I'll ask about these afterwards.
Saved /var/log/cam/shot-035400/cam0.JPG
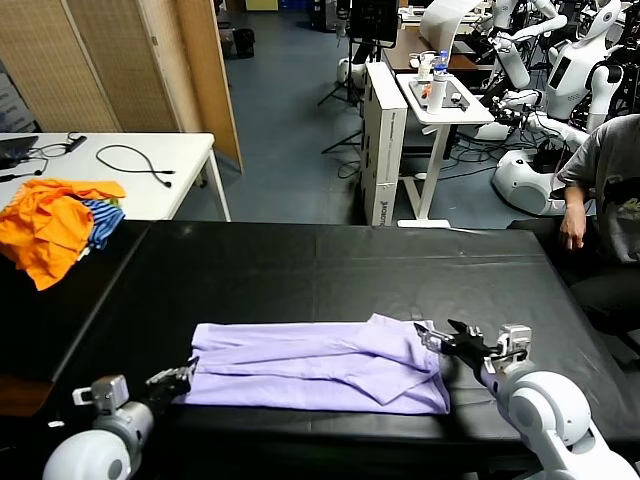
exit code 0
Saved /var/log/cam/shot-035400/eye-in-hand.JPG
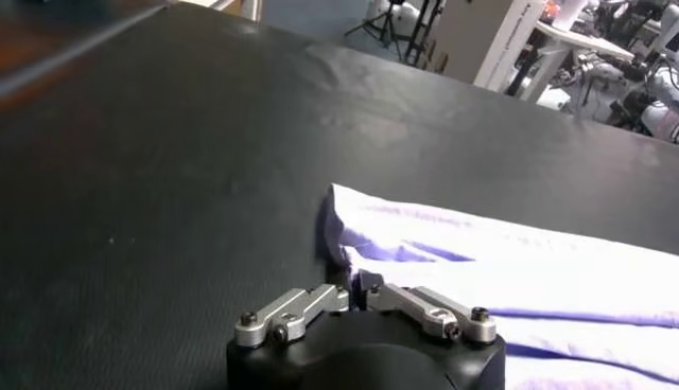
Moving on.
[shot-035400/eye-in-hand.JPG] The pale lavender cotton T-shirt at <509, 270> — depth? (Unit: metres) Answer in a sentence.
The distance from the camera to the pale lavender cotton T-shirt at <509, 270> comes out to 0.261 meters.
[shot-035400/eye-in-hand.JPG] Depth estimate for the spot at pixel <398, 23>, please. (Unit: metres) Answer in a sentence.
Looking through the camera, the spot at pixel <398, 23> is about 3.427 meters away.
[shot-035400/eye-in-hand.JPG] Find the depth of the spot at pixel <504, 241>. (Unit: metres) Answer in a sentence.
The distance from the camera to the spot at pixel <504, 241> is 0.287 meters.
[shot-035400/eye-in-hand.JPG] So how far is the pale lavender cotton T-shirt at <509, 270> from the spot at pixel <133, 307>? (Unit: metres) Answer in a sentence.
The estimated distance from the spot at pixel <133, 307> to the pale lavender cotton T-shirt at <509, 270> is 0.250 meters.
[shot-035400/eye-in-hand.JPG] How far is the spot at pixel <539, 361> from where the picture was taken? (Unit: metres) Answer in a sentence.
The distance between the lens and the spot at pixel <539, 361> is 0.209 meters.
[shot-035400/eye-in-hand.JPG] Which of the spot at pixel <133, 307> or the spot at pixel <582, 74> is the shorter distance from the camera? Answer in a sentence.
Looking at the spot at pixel <133, 307> and the spot at pixel <582, 74>, the camera sits closer to the spot at pixel <133, 307>.
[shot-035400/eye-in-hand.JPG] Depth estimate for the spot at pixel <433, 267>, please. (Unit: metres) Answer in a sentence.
The depth at the spot at pixel <433, 267> is 0.265 meters.
